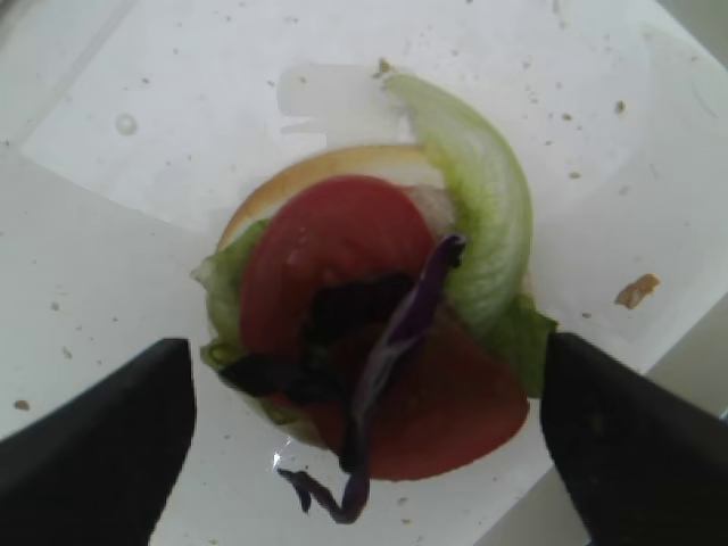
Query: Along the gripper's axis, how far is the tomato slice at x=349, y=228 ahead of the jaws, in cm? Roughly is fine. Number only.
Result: 3
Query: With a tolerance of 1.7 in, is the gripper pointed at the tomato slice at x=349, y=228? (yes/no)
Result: Yes
